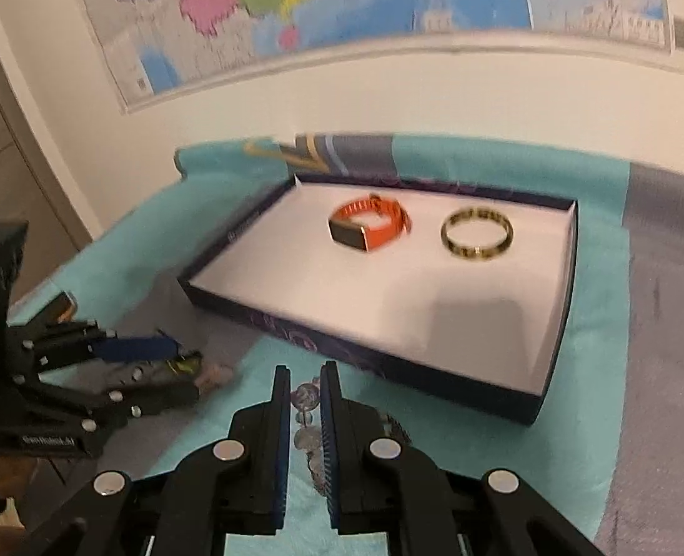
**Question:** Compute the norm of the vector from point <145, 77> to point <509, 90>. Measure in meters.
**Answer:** It comes to 0.619 m.

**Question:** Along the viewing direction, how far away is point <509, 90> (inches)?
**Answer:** The camera is 12.2 in from point <509, 90>.

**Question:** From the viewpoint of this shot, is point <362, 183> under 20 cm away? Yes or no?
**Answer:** No

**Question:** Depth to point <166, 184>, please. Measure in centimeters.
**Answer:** Around 78.3 cm.

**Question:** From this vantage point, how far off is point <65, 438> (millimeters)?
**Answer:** 130 mm, roughly.

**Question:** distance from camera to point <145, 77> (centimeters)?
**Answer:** About 57.5 cm from the camera.

